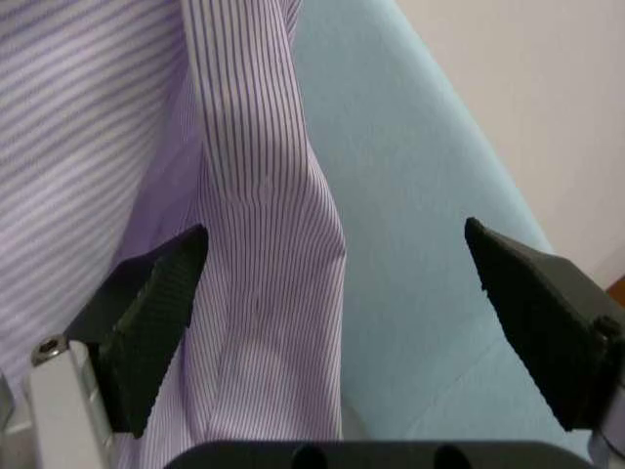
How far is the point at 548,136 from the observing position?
0.512 metres

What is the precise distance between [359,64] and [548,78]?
12.04 inches

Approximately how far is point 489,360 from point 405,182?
0.786 ft

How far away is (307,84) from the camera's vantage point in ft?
1.537

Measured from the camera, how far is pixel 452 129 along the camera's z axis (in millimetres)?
458

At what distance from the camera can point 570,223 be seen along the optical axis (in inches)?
21.17

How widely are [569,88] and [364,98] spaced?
0.332 metres

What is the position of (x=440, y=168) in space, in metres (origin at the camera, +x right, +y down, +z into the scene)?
(0.195, -0.076, 0.470)

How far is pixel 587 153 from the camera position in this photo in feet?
1.689

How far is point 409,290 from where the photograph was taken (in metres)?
0.502

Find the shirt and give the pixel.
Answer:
(263, 293)

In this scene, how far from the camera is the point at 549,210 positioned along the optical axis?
53.6 cm

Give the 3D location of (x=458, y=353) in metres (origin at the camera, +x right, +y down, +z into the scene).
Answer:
(0.234, 0.137, 0.497)

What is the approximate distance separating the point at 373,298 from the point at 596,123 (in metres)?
0.416

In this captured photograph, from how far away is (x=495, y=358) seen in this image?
1.561 ft
